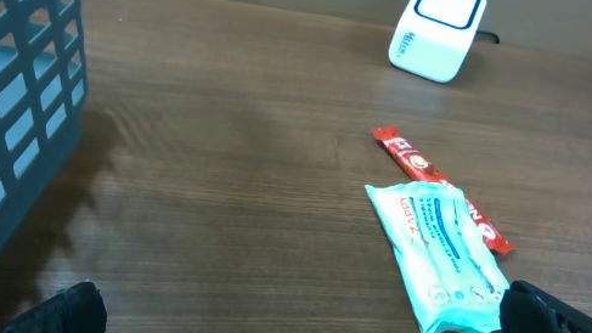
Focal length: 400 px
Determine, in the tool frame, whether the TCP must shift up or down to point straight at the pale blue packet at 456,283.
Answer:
down
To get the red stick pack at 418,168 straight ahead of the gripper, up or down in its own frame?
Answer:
down
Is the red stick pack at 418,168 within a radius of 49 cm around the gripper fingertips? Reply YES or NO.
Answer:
YES
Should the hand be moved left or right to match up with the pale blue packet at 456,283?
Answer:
right
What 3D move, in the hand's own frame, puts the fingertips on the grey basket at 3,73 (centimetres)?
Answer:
left by 14.9 / up by 2.8 / forward by 12.0
